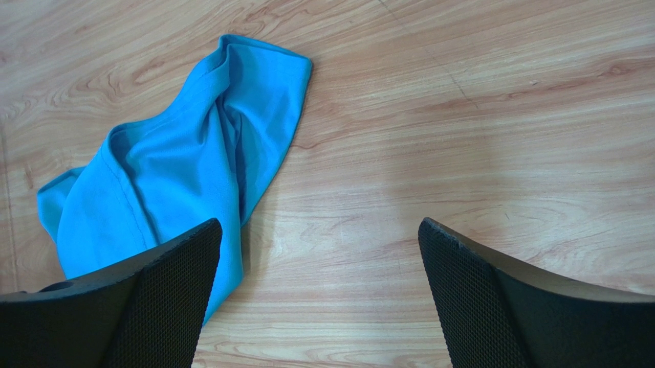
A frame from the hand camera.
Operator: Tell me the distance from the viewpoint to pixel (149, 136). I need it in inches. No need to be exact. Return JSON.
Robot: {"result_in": 13}
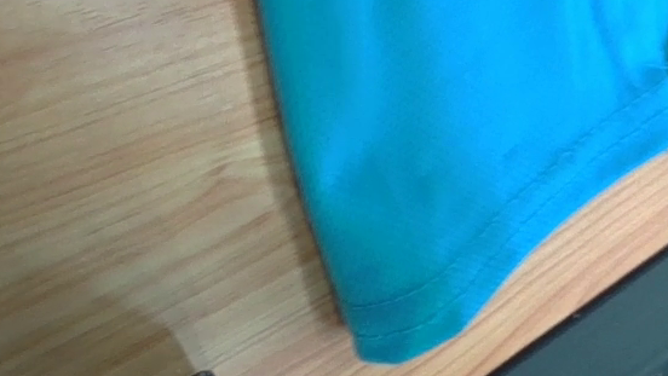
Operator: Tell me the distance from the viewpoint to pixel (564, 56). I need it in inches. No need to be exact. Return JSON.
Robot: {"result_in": 7}
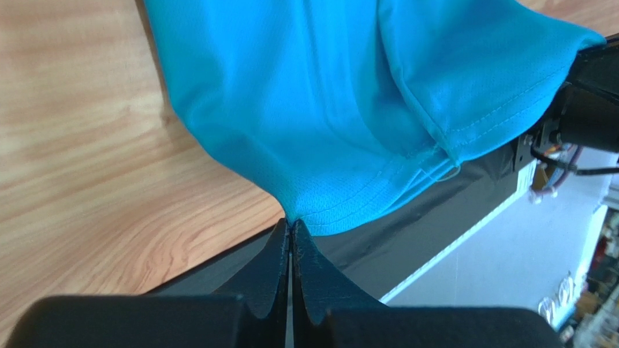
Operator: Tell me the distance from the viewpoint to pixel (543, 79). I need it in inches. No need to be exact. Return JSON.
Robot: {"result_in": 8}
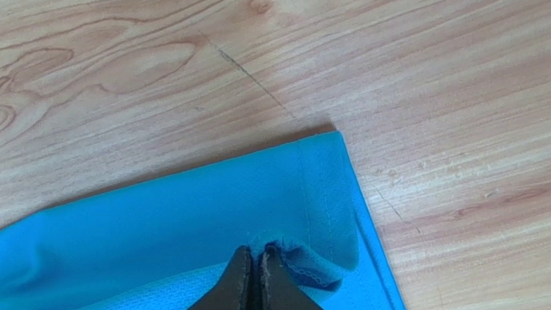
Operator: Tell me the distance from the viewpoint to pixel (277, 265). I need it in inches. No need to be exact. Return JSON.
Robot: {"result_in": 5}
